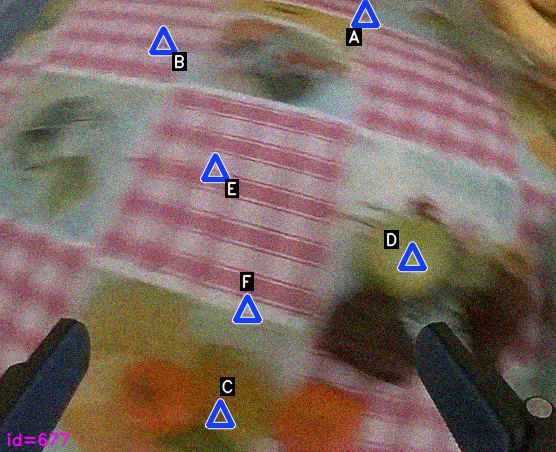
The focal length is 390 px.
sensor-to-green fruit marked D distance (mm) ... 180
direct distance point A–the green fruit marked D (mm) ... 232
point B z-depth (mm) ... 262
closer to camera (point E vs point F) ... point F
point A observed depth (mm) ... 300
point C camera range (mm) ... 174
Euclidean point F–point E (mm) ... 84
